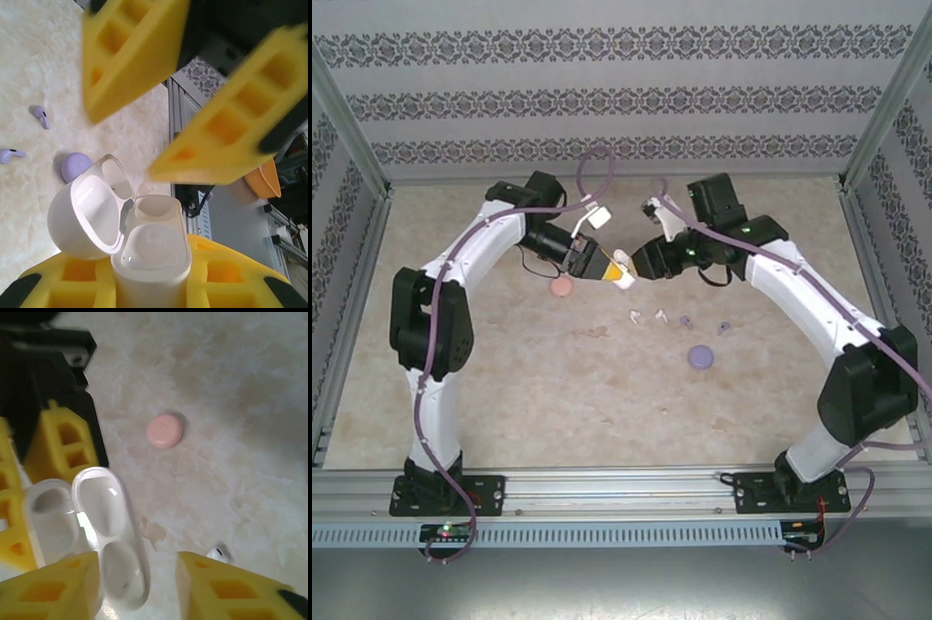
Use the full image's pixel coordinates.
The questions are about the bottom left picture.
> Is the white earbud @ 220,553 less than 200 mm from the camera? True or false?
False
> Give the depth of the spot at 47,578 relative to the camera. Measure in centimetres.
I'd say 6.9 cm.
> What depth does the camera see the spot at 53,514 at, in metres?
The depth is 0.098 m.
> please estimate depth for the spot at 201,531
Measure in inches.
That's 11.7 in.
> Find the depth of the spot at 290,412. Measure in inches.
Maybe 12.3 in.
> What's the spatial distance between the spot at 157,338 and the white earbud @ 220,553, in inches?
Best guess: 13.7 in.
